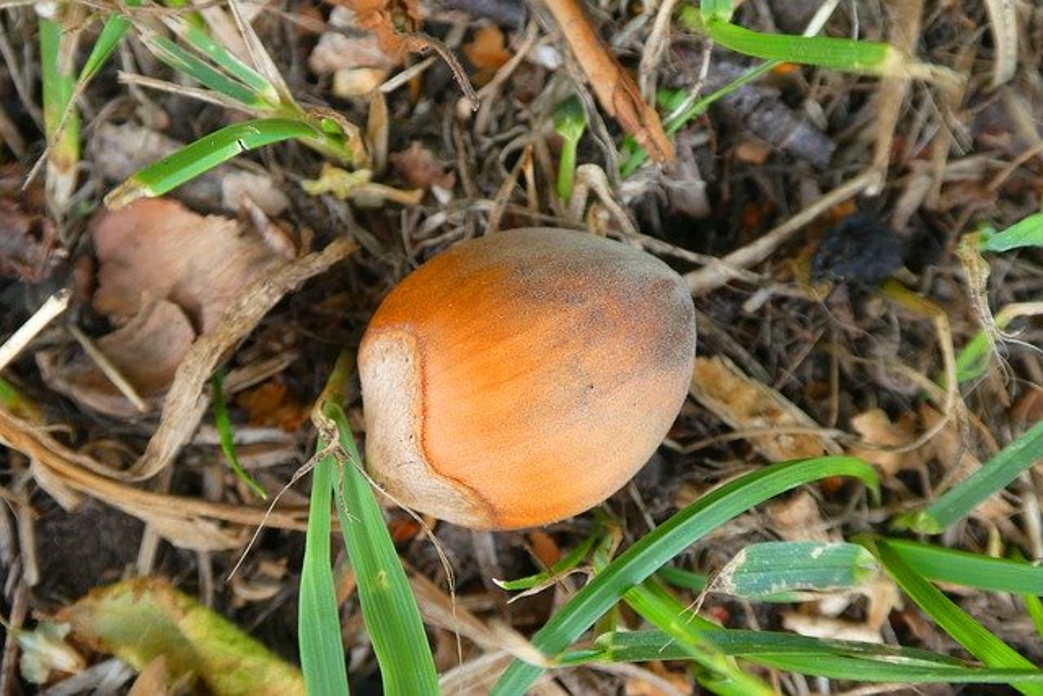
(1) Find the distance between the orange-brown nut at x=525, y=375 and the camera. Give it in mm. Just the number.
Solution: 79
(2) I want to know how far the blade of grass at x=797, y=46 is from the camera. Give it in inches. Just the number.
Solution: 3
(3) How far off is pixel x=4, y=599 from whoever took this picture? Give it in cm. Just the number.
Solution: 9
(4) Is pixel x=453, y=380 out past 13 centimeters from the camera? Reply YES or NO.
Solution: NO
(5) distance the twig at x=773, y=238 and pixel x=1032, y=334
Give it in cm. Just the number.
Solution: 2
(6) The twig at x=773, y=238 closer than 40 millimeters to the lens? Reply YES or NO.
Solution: NO
